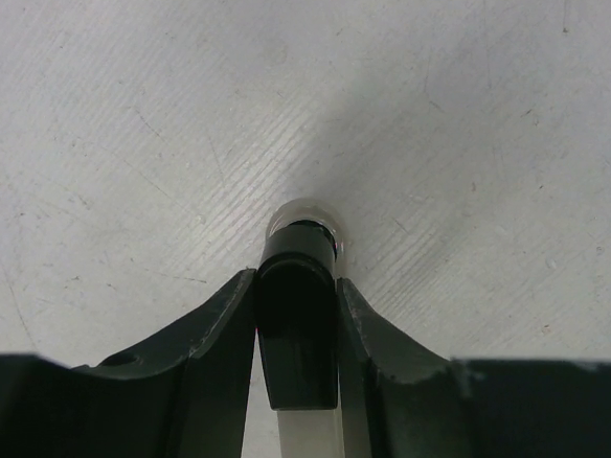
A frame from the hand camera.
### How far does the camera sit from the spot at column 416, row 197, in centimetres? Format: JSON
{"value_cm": 18.2}

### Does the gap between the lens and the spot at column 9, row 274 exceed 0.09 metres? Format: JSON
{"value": true}

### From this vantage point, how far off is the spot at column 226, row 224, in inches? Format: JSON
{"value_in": 7.5}

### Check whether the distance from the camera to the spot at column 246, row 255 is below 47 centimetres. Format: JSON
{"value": true}

